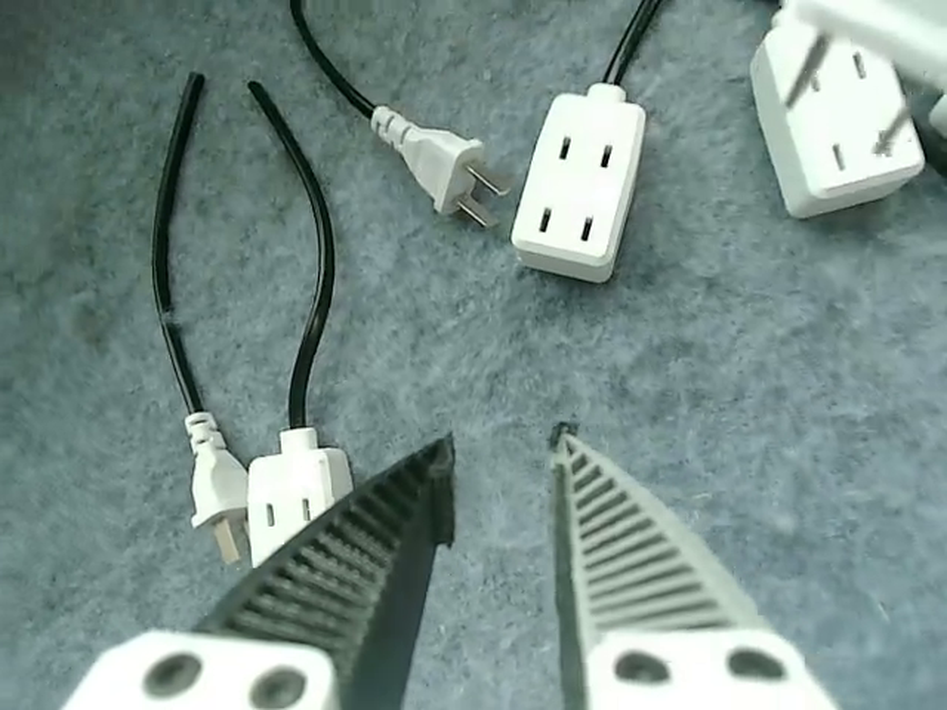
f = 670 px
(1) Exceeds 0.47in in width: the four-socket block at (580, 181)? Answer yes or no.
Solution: Yes.
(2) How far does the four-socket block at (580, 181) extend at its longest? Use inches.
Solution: From one end to the other, the four-socket block at (580, 181) is roughly 2.2in.
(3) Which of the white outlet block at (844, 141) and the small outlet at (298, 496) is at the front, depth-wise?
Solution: The nearer to the camera, of the white outlet block at (844, 141) and the small outlet at (298, 496), is the white outlet block.
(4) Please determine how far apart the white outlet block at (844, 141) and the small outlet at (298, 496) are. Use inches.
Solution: In the real scene, the white outlet block at (844, 141) and the small outlet at (298, 496) are separated by 7.1in, point to point.
